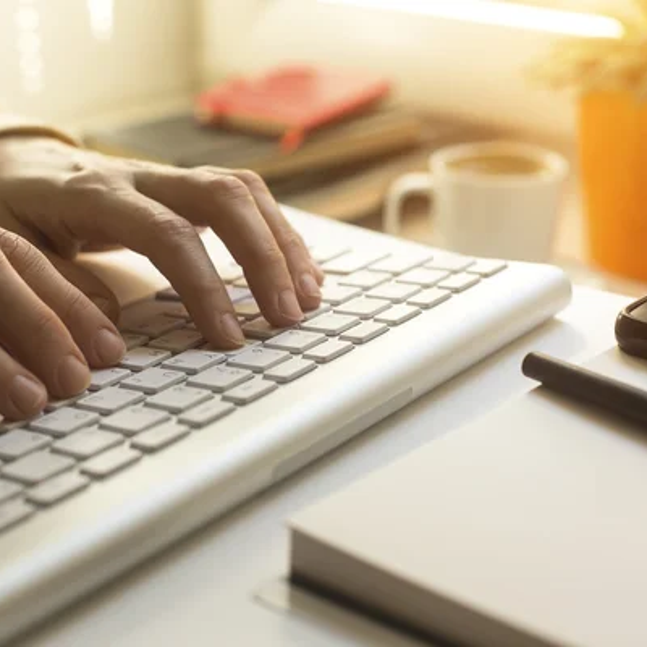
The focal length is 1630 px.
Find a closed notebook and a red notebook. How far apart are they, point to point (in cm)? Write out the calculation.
Closed notebook: pixel (259, 149), depth ~ 92.1 cm
Red notebook: pixel (290, 101), depth ~ 96.7 cm
Gap across the image ~ 3.9 cm
Depth gap = 96.7 - 92.1 = 4.6 cm
Straight-line distance = sqrt(gap across the image**2 + depth gap**2) = sqrt(3.9**2 + 4.6**2) = 6.0 cm
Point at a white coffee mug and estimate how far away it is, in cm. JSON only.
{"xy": [489, 199], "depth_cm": 82.6}
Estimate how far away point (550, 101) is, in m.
0.99
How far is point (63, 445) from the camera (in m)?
0.51
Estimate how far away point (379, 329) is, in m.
0.58
